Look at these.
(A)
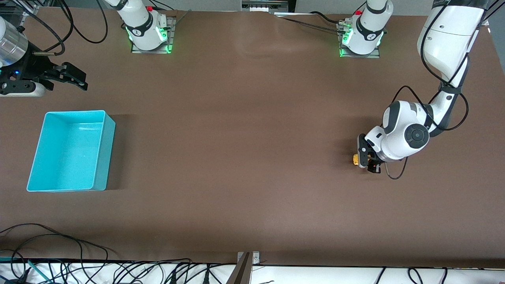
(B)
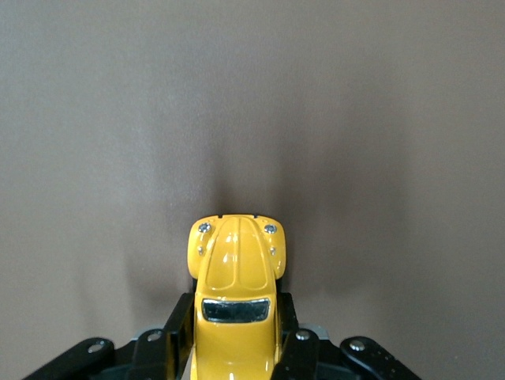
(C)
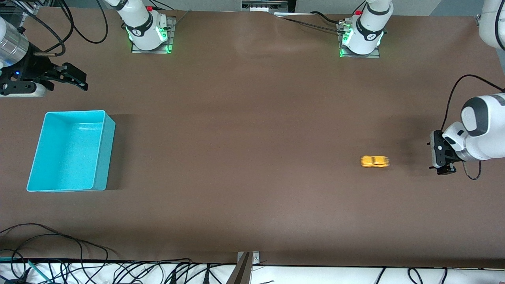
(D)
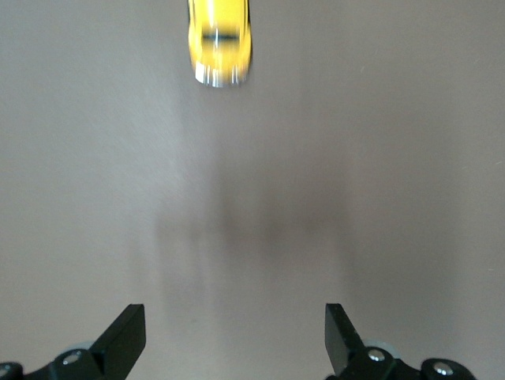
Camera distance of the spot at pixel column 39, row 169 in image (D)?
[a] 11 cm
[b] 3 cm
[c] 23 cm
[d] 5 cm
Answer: [c]
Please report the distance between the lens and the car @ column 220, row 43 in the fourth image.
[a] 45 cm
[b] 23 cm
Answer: [b]
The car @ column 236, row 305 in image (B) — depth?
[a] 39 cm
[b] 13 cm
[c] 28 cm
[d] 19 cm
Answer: [b]
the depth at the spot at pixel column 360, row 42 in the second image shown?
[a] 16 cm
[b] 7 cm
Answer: [a]
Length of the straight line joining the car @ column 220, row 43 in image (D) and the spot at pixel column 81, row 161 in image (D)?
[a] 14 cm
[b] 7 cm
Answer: [a]
